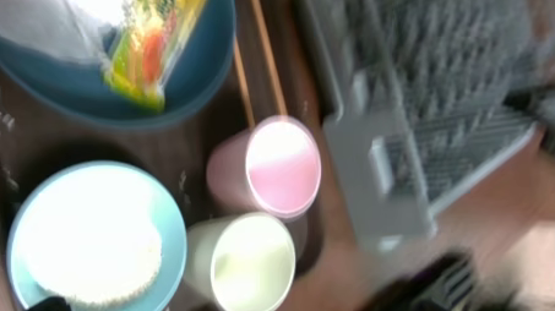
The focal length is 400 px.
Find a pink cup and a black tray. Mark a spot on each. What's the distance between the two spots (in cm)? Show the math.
Pink cup: at (264, 173), depth ≈ 36.5 cm
Black tray: at (37, 141), depth ≈ 29.4 cm
Offset across the image ≈ 17.4 cm
Depth offset = 36.5 − 29.4 = 7.1 cm
Straight-line distance = √(offset across the image² + depth offset²) = √(17.4² + 7.1²) = 18.8 cm
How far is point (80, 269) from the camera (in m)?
0.300
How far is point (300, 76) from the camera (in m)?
0.445
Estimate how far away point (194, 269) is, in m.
0.304
